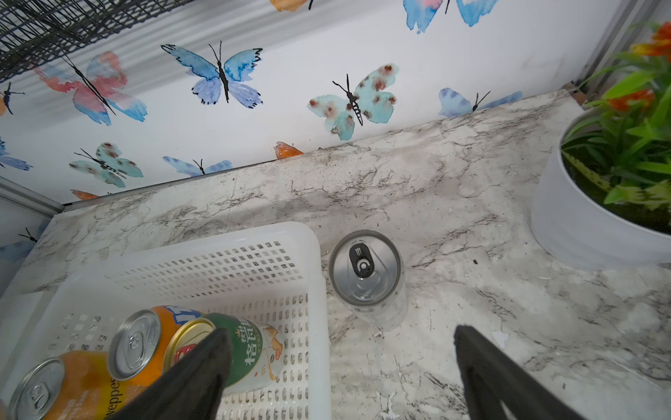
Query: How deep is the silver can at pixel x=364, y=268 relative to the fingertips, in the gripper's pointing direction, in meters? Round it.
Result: The silver can at pixel x=364, y=268 is 0.07 m ahead.
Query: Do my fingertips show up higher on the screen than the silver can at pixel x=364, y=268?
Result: No.
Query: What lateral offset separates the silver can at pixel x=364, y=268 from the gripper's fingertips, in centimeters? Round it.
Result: Close to 2 cm right.
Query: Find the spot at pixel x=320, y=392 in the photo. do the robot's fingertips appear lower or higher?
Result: In the photo, the robot's fingertips appear higher than the spot at pixel x=320, y=392.
